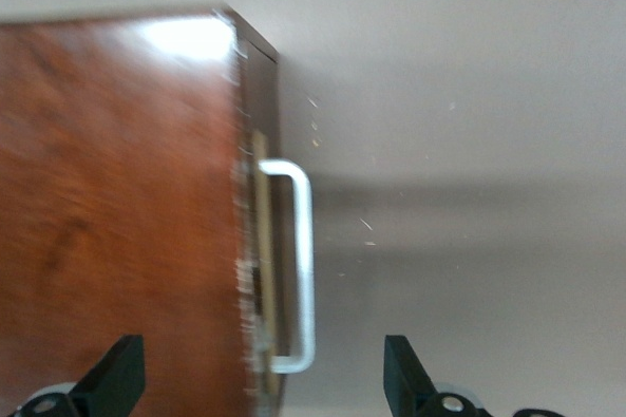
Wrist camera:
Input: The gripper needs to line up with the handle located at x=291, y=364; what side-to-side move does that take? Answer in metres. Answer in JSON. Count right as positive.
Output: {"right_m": 0.010}
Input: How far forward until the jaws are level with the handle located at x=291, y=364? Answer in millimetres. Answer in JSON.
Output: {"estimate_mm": 145}
